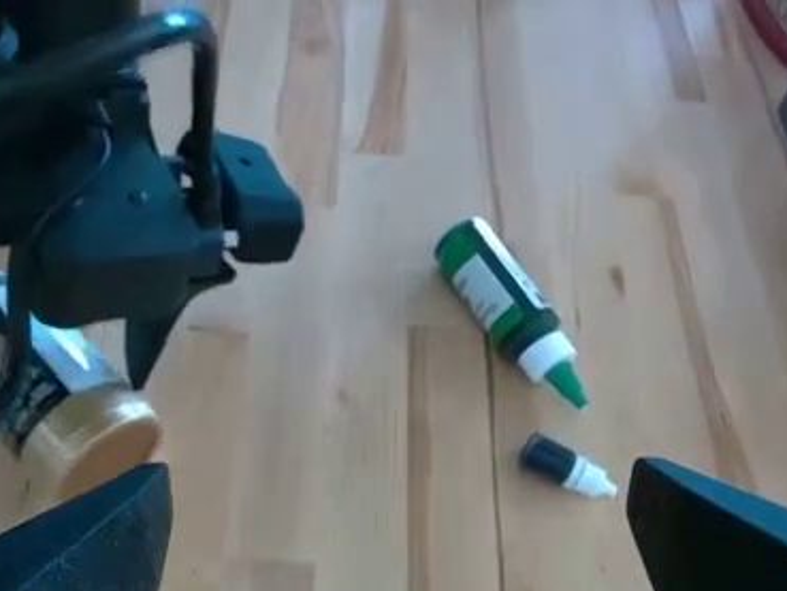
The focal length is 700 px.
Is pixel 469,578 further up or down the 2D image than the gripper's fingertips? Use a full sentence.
In the 2D image, pixel 469,578 appears further down.
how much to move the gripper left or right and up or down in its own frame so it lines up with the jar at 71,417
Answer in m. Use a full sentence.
In gripper coordinates, pointing the fingers straight at the jar at 71,417 calls for a shift of 0.128 m to the left and 0.061 m down.
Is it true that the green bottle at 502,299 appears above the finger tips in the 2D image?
Yes.
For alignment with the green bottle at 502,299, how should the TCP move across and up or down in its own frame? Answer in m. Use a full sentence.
To line the gripper up with the green bottle at 502,299 in its own frame, it should move 0.068 m to the right and 0.033 m down.
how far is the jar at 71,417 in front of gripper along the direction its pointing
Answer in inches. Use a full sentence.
The forward offset of the jar at 71,417 from the gripper's fingertips along the tool axis is 6.7 in.
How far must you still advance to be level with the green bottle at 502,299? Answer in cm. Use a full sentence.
The approach-axis offset between the TCP and the green bottle at 502,299 is 26.0 cm.
